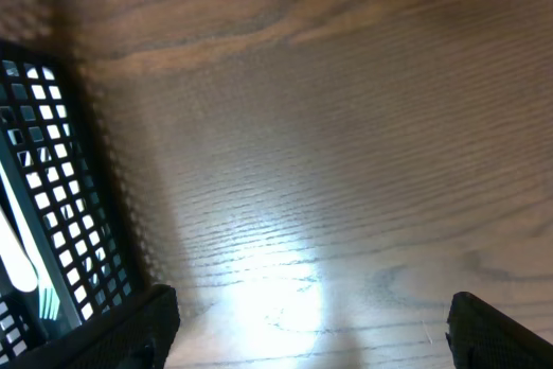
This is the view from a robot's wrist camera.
Find the gripper-frame vertical offset from the pointing axis to the black basket at column 30, row 111. [centimetres]
3.1 cm up.
What's the camera depth reading for the white utensil handle at column 15, row 261? [centimetres]
~26.7 cm.
How far away along the pointing direction is the black basket at column 30, row 111 from the gripper fingertips? [centimetres]
~12.2 cm.
The gripper tips — how far from the fork at column 46, row 296? [centimetres]
~28.6 cm.
How much do the fingers need to go left or right to get in line with the black basket at column 30, row 111? [centimetres]
16.1 cm to the left.
Please say whether the white utensil handle at column 15, row 261 lies to the right of the robot's hand.
No.
